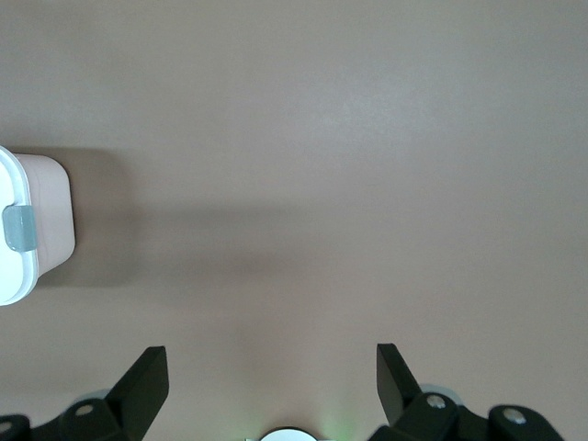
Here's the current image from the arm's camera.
**From this vantage point, how far off is the box at pixel (x=28, y=266)? Round it. Spell it out.**
Fifty-one centimetres

**what is distance of point (x=236, y=91) to the camera
Round it. Spell it out.**
Fifty-nine centimetres

**Along the viewing direction, how far away is point (x=525, y=68)? Round it. Spell it out.**
Fifty-seven centimetres

